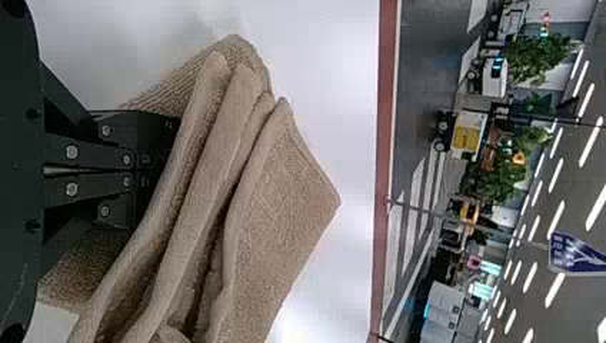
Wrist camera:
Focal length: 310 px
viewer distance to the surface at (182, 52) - 0.214 m.
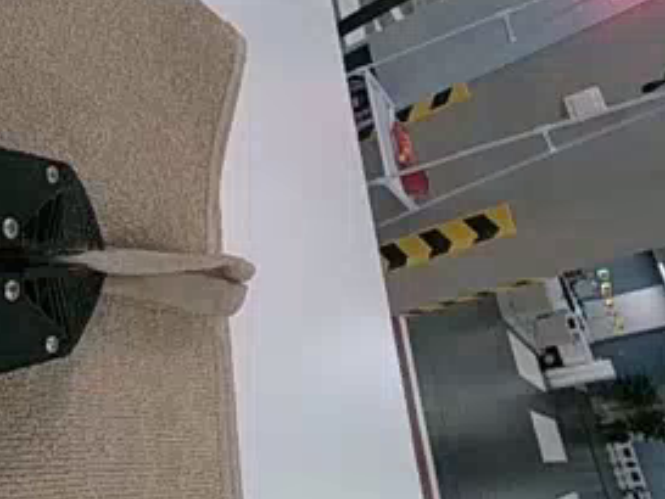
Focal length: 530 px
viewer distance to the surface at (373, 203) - 2.309 m.
